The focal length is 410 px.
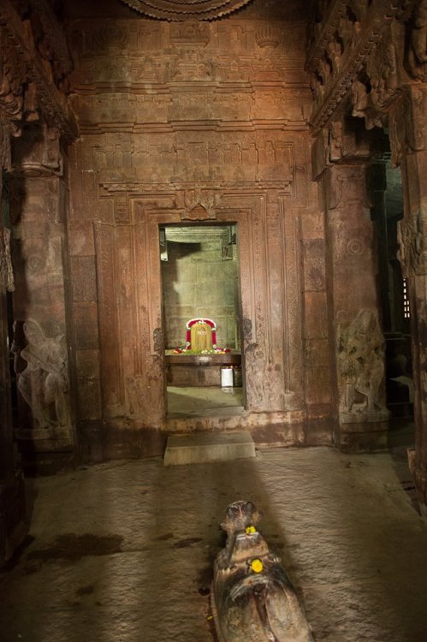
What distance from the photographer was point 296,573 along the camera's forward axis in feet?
10.00

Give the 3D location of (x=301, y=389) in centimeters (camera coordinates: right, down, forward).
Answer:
(128, 100, 596)

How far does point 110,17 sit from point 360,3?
11.4 ft

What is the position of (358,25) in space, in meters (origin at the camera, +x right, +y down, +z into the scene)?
(1.39, -2.82, 3.92)

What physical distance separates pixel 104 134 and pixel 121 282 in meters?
2.07

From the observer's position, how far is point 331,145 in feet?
17.2

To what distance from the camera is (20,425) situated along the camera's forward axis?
530 cm

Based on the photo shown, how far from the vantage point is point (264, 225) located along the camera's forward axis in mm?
5914

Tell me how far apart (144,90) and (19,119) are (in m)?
2.44

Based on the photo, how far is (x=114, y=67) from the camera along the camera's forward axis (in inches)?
222

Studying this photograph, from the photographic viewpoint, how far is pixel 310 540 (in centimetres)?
348

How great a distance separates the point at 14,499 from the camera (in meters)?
3.73

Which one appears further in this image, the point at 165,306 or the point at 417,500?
the point at 165,306

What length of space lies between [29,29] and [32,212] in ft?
6.71

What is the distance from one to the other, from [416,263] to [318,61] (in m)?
3.33

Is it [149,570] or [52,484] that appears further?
[52,484]

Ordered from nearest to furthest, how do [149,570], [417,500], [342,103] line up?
[149,570], [417,500], [342,103]

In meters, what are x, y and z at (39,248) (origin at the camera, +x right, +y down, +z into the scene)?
(-2.24, -0.93, 5.27)

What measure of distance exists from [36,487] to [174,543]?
2193mm

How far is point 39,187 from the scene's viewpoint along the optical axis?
5.24 metres

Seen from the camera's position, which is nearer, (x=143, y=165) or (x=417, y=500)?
(x=417, y=500)

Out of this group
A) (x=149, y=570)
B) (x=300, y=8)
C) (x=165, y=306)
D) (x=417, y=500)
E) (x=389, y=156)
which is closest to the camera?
(x=149, y=570)

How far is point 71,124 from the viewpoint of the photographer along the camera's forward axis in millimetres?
5277
